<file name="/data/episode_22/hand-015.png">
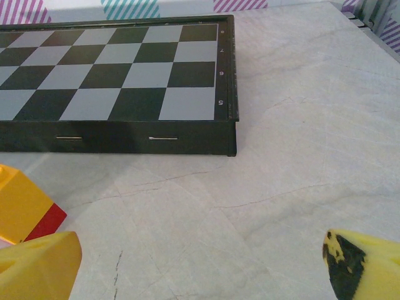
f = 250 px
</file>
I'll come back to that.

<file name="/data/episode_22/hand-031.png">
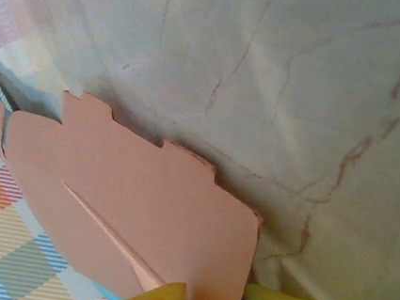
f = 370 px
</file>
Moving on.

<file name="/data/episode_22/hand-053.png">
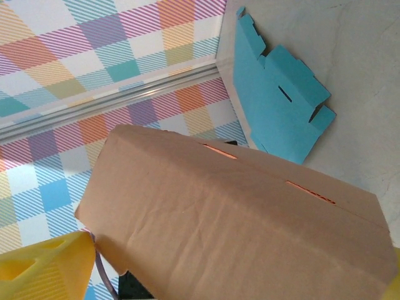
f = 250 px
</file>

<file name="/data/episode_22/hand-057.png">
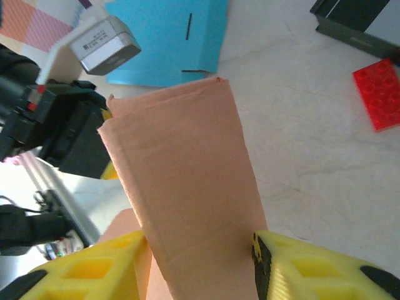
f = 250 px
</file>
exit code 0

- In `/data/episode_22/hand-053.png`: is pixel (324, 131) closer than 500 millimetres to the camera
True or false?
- True
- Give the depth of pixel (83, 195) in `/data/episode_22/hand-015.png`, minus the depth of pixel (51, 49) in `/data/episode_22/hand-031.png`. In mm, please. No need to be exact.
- 41 millimetres
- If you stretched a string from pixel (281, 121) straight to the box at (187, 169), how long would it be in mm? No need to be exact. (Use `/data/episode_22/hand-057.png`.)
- 245 millimetres
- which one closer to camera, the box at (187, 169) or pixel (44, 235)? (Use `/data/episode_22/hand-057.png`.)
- The box at (187, 169)
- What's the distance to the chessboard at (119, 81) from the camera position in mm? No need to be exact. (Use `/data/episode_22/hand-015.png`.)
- 217 millimetres
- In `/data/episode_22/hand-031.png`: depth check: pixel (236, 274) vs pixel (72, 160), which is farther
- Pixel (72, 160)
